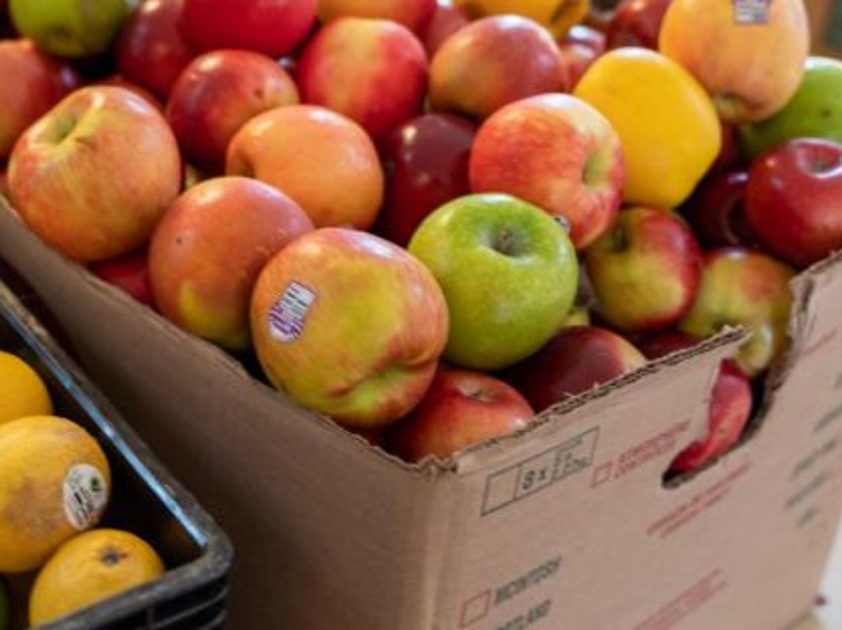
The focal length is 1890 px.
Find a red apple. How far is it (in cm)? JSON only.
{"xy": [348, 326], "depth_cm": 71.6}
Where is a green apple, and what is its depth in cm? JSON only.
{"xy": [497, 277], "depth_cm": 75.5}
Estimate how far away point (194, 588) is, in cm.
66.1
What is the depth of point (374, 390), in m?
0.73
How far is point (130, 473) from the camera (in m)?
0.73
